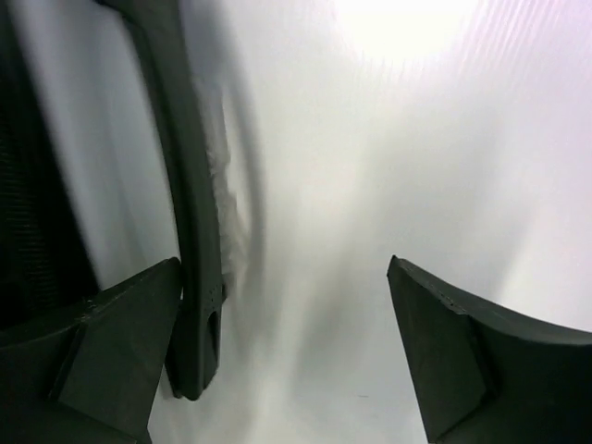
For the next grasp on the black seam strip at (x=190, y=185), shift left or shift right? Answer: left
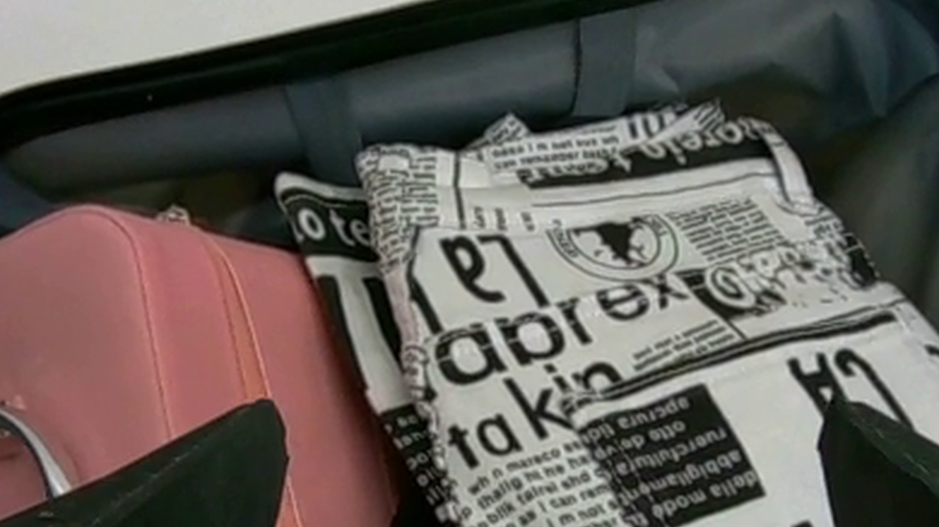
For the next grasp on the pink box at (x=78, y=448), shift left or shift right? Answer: left
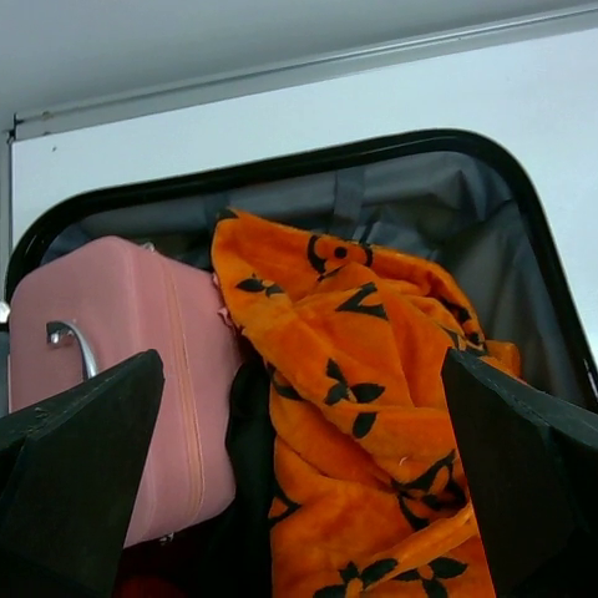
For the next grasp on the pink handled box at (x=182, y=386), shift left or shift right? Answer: left
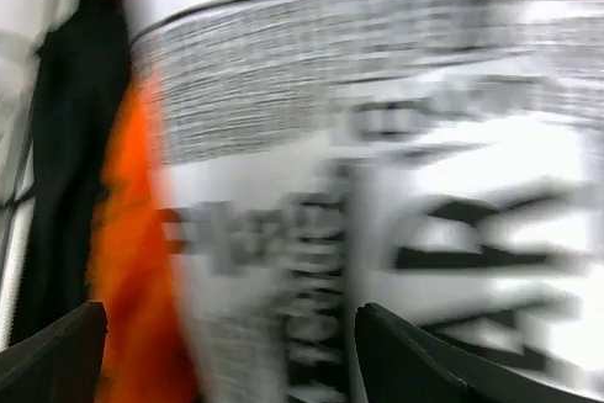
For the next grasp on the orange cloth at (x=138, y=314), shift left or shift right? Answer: left
